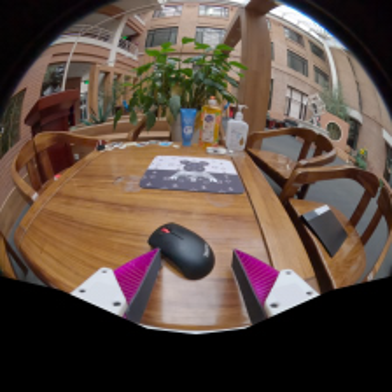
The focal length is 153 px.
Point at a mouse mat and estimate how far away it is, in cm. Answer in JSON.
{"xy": [191, 174], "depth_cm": 40.9}
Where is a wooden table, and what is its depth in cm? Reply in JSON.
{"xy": [88, 219], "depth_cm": 23.8}
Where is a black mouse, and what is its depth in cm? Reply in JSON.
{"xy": [181, 249], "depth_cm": 18.3}
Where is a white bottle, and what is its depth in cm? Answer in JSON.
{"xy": [235, 132], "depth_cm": 57.5}
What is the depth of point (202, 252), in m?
0.184
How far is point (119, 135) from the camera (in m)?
1.674
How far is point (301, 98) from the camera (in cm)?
515.0
